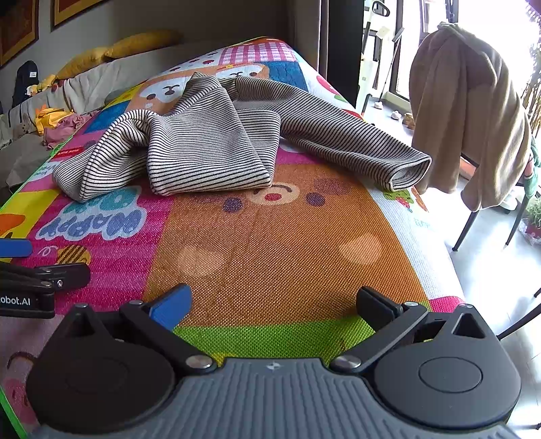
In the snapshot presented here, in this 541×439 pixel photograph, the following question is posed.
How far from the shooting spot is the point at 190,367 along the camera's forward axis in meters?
0.054

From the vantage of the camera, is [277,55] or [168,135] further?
[277,55]

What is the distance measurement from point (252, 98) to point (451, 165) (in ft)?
3.048

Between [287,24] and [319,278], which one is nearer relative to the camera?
[319,278]

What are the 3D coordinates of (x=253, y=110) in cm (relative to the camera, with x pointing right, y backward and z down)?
(-2.9, -33.4, -16.9)

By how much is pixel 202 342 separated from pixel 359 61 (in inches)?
53.50

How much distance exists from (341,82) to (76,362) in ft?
4.497

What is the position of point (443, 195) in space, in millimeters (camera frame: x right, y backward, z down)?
(1051, -1303, -205)

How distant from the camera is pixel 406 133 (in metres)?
2.138

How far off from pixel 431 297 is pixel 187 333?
0.571 feet

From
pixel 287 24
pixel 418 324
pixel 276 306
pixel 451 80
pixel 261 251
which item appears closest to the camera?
pixel 418 324

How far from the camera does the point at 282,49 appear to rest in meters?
0.583

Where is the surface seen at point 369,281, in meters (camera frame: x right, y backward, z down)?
(0.070, -0.172, 0.038)

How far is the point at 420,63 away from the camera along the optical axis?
0.754m

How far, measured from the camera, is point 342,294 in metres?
0.164

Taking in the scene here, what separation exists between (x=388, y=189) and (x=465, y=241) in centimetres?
118.7

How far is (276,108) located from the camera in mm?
337

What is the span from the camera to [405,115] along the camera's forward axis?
2.338m

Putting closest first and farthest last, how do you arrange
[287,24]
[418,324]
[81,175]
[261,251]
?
[418,324]
[261,251]
[81,175]
[287,24]

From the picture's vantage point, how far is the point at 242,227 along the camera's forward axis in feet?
0.699

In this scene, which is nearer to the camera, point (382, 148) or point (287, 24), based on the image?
point (382, 148)

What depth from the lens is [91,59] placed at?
922mm

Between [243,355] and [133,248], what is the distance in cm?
13.0
